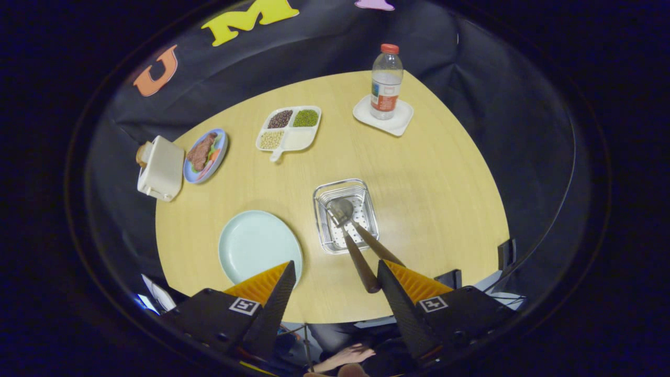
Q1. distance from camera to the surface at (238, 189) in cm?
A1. 34.9cm

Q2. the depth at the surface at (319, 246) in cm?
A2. 28.9cm

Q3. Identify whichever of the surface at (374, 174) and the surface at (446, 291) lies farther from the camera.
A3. the surface at (374, 174)

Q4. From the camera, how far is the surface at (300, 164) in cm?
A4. 35.0cm

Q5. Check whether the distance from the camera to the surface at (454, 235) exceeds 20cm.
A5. yes

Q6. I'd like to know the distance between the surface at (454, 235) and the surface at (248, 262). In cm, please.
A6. 41.3cm

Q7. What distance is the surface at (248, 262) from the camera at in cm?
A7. 28.0cm

